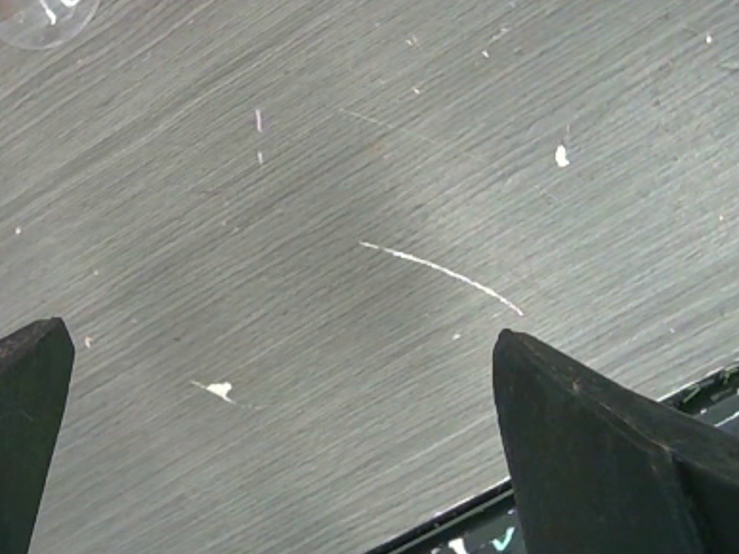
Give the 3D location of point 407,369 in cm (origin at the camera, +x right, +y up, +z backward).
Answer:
(1.7, -4.2, -34.8)

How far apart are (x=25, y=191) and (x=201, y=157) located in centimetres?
9.0

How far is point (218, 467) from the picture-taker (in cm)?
35.4

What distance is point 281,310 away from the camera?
1.145 ft

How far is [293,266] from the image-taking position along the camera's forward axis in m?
0.348

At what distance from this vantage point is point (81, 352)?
0.354 metres

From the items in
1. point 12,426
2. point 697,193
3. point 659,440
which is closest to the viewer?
point 659,440

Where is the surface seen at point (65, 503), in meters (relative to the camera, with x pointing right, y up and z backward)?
(-0.150, -0.112, -0.357)

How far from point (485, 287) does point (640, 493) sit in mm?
254

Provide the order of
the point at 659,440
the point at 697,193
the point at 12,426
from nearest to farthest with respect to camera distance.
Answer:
the point at 659,440 < the point at 12,426 < the point at 697,193

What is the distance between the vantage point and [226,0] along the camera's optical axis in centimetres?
34.3

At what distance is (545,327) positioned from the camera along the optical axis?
345 millimetres

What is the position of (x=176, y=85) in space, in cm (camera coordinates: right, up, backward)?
(-9.2, 9.1, -34.6)

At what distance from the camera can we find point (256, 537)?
0.355m

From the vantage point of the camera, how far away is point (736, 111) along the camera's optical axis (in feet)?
1.107

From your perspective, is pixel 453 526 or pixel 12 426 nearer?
pixel 12 426

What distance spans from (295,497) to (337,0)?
0.232 meters

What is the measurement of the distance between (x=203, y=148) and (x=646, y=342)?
21.9cm

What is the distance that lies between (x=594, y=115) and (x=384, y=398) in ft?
0.516

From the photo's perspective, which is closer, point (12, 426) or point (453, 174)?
point (12, 426)

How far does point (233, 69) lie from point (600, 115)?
6.58 inches

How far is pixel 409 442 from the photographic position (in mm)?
350
